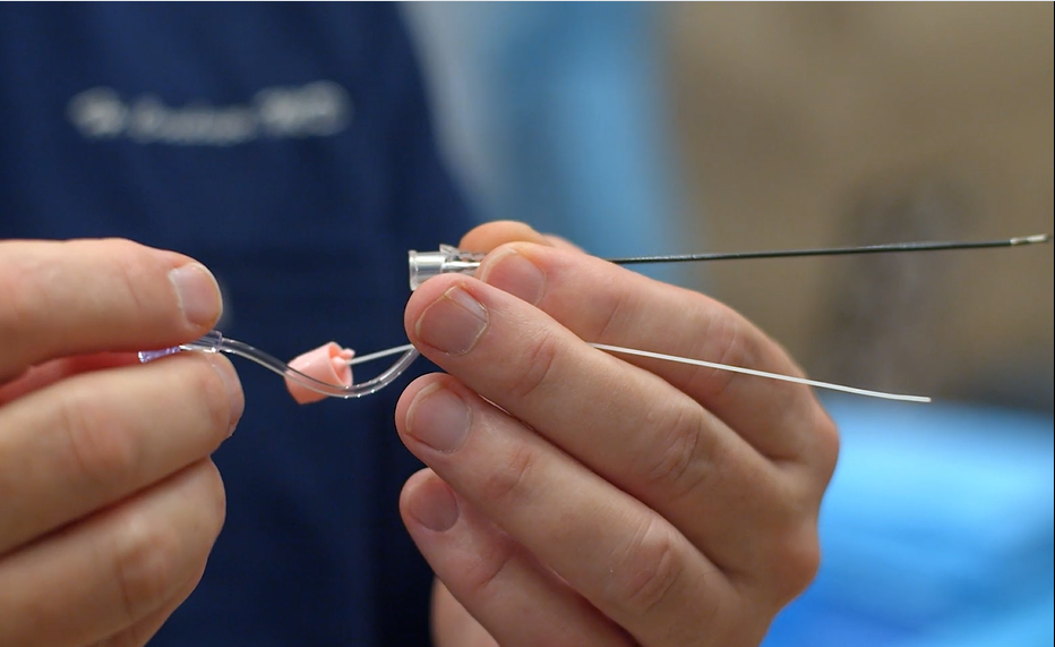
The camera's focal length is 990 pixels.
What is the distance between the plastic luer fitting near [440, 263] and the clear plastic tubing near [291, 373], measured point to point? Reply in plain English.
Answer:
About 3.4 centimetres apart.
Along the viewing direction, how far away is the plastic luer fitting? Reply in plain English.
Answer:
That's 18.2 centimetres.
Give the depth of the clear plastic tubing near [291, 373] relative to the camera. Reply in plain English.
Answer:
I'd say 18.3 centimetres.
